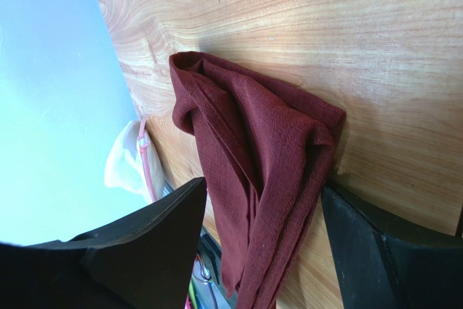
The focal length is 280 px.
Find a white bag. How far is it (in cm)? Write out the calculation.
Location: (133, 163)
Edges: (104, 173), (158, 156)
Size in pixels = sqrt((158 - 104)^2 + (173 - 156)^2) = 57 px
Real size: about 11.9 cm
Distance = focal length * real size / size in pixels = 280 * 11.9 / 57 = 58.5 cm
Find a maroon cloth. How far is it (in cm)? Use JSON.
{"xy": [264, 127], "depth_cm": 14.1}
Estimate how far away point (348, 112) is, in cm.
12.2
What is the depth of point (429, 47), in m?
0.085
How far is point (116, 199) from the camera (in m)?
0.741
